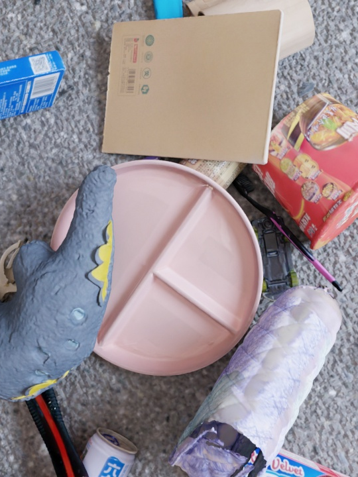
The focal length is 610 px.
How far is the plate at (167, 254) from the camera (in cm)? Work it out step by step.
Opposite edges: (178, 163), (178, 375)
Actual span parallel to the image plane: about 22.2 cm
Span in the image = 375 - 163 = 212 px
Depth = focal length * actual span / span in the image = 610 * 22.2 / 212 = 63.9 cm
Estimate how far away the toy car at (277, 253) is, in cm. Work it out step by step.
Opposite edges: (264, 216), (277, 296)
Actual span parallel to the image plane: about 8.8 cm
Span in the image = sqrt((277 - 264)^2 + (296 - 216)^2) = 81 px
Depth = focal length * actual span / span in the image = 610 * 8.8 / 81 = 66.3 cm
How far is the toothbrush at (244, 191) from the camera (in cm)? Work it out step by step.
Opposite edges: (238, 175), (340, 292)
Actual span parallel to the image plane: about 16.0 cm
Span in the image = sqrt((340 - 238)^2 + (292 - 175)^2) = 155 px
Depth = focal length * actual span / span in the image = 610 * 16.0 / 155 = 63.0 cm
